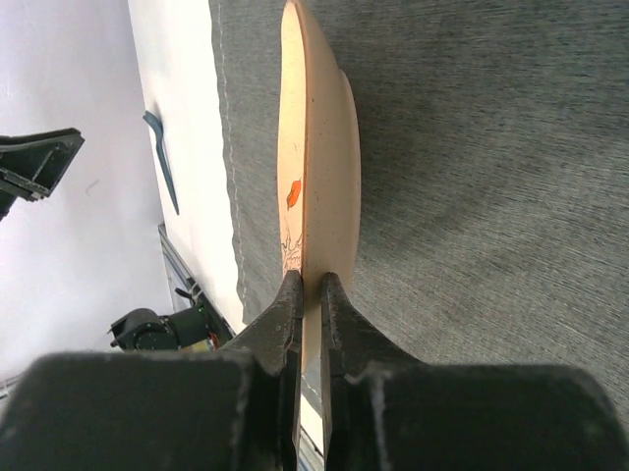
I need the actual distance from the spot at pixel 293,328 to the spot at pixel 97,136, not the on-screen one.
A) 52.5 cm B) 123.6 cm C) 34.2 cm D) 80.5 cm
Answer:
D
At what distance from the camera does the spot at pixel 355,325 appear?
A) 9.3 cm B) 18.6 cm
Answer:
A
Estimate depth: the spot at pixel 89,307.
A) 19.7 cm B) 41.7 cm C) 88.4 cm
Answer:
C
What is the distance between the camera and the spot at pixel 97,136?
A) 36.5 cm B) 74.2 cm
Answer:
B
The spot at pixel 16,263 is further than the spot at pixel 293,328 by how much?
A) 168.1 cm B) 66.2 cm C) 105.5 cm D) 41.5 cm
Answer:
B
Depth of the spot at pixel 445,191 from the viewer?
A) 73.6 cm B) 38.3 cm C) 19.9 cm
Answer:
C
